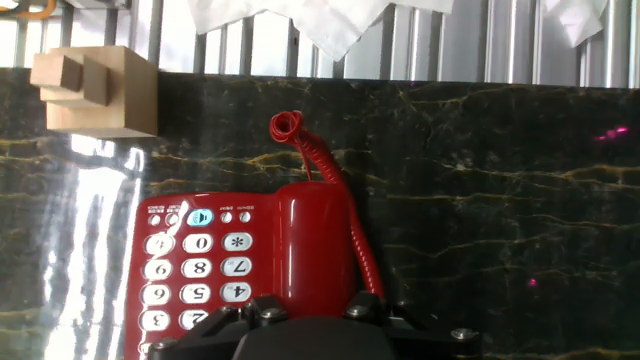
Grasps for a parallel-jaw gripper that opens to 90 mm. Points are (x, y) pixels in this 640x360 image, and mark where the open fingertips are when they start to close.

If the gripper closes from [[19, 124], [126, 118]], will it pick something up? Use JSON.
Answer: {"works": false, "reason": "slips"}

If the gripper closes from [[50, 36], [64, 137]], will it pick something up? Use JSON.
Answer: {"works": true}

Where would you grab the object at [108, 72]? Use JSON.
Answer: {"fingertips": [[62, 30], [73, 137]]}

